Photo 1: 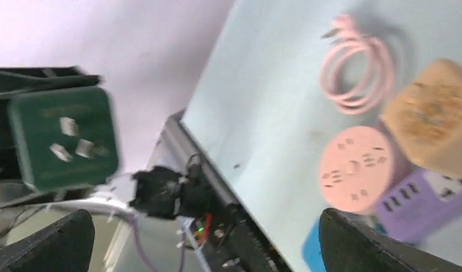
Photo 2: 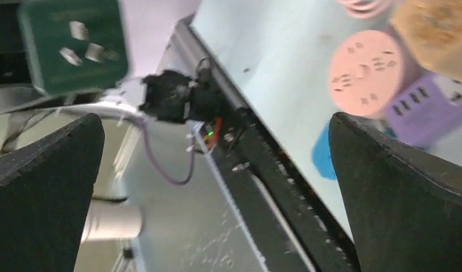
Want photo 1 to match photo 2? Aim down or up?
down
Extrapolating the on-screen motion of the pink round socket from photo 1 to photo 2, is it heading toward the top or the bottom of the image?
the top
